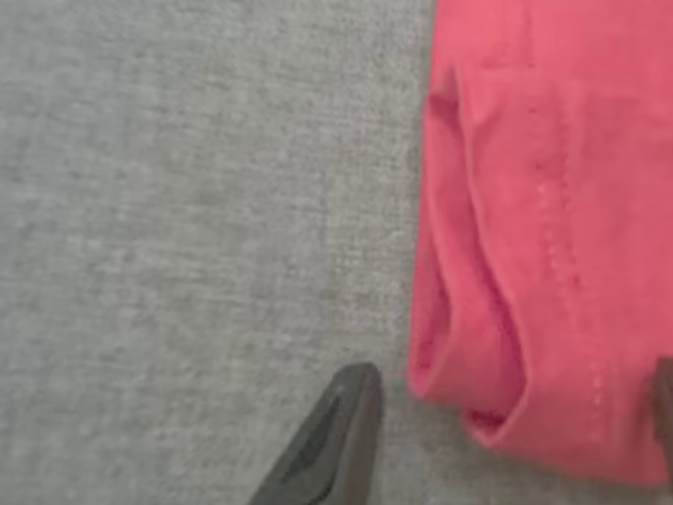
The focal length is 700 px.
[INFO] viewer distance to the point at column 571, row 126: 11 centimetres.
[INFO] true distance the point at column 130, row 119 to the point at column 245, row 305: 3 centimetres.
[INFO] Euclidean the point at column 619, row 298–the point at column 46, row 121: 9 centimetres.
[INFO] distance between the point at column 559, row 70 and the point at column 137, row 24: 7 centimetres.
